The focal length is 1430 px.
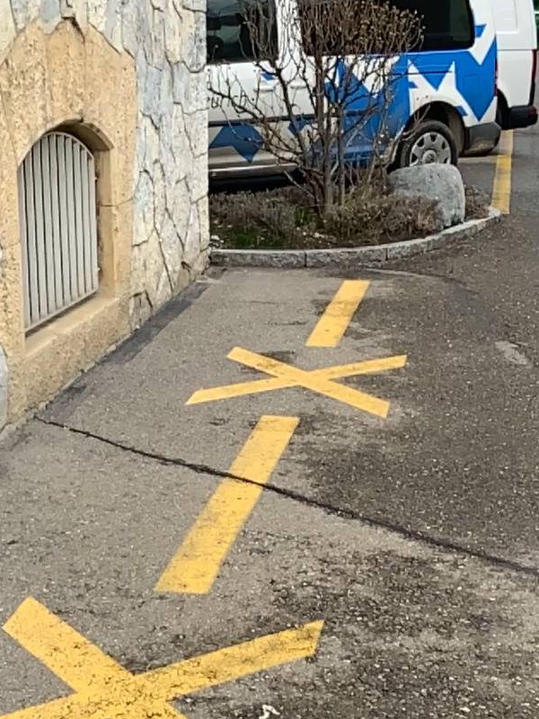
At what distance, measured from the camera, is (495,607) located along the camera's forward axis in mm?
3757

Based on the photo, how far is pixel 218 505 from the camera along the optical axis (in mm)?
4425

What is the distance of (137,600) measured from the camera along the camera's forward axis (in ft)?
12.4

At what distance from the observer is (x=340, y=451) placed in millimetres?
4967

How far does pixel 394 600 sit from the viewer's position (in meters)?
3.78
